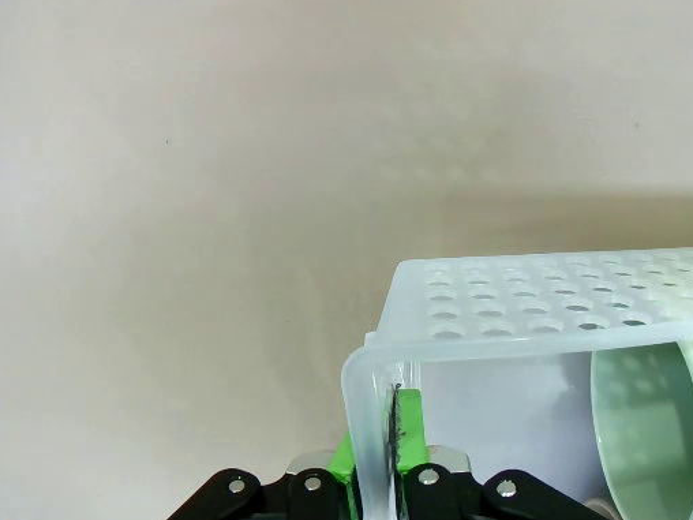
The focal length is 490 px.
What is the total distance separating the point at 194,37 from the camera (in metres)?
0.171

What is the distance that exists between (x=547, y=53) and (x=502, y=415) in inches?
5.92

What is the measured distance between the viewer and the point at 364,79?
167mm

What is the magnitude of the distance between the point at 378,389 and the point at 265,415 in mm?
132

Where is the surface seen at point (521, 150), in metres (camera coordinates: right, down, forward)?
(0.062, -0.039, 0.165)

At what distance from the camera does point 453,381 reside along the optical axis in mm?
200

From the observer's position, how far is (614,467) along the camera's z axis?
17.2cm

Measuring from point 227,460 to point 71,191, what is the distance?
159 millimetres

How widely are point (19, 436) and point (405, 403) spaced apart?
1.035 ft

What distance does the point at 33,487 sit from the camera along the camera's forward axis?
313 mm

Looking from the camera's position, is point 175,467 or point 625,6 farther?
point 175,467

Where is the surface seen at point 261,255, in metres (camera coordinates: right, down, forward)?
(-0.035, -0.002, 0.199)

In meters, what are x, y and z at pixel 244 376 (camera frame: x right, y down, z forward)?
(-0.047, 0.053, 0.222)

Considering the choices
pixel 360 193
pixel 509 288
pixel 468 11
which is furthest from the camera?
pixel 360 193

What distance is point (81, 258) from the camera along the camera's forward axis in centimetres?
22.0

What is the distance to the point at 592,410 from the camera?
7.09 inches

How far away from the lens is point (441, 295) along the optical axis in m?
0.129

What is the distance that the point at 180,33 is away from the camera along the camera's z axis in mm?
172

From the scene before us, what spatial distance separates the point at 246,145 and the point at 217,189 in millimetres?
22

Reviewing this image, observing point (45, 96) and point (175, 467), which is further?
point (175, 467)

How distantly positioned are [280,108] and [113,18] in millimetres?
86

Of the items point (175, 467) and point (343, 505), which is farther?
point (175, 467)

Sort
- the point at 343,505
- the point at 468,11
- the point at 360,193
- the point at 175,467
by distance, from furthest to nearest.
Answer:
the point at 175,467 → the point at 360,193 → the point at 468,11 → the point at 343,505
